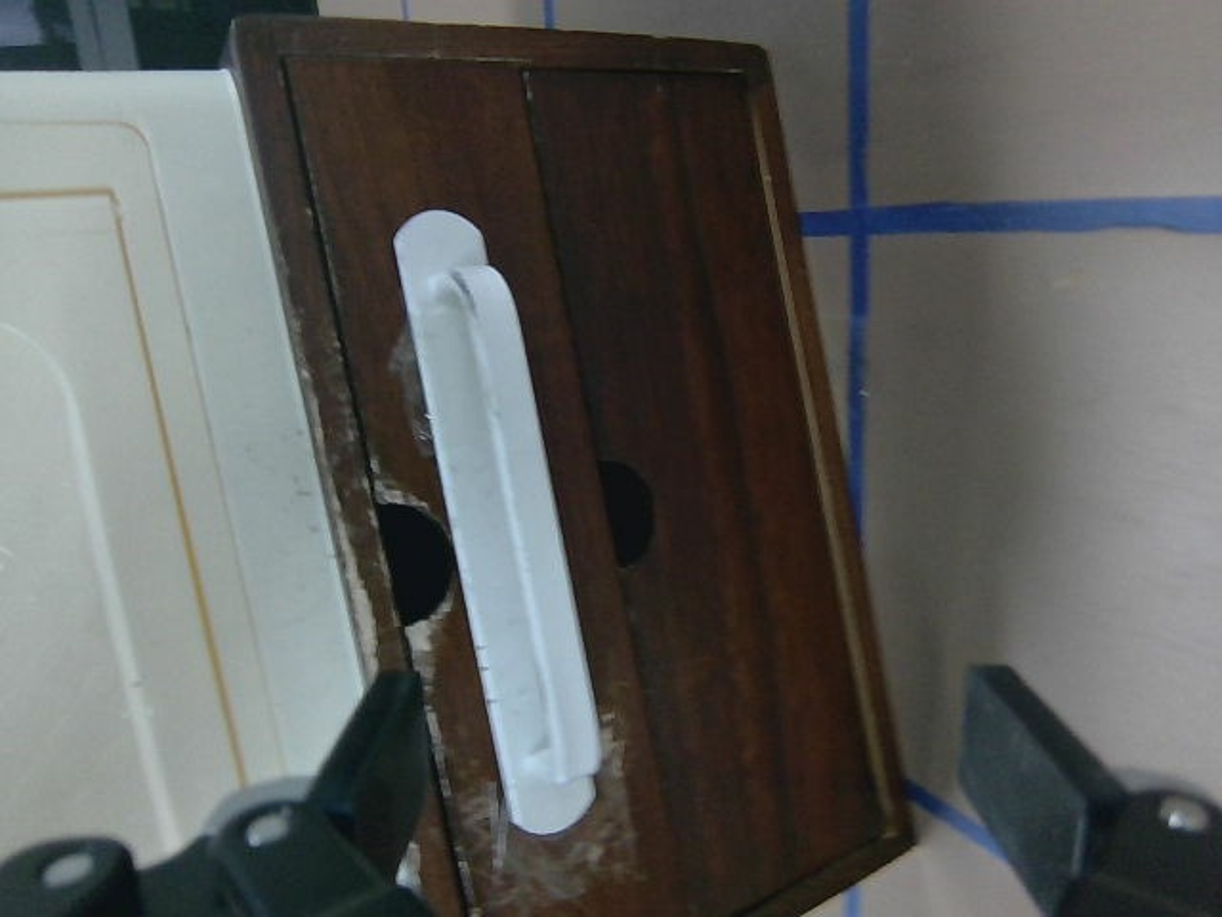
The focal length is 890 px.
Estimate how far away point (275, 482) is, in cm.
26.5
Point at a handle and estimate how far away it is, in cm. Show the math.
Location: (461, 304)
Edge pixels: (442, 213), (564, 825)
Size in the image = sqrt((564 - 442)^2 + (825 - 213)^2) = 624 px
Real size ≈ 20.4 cm
Depth = focal length * real size / size in the image = 890 * 20.4 / 624 = 29.1 cm
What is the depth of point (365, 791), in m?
0.110
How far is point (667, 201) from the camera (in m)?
0.333
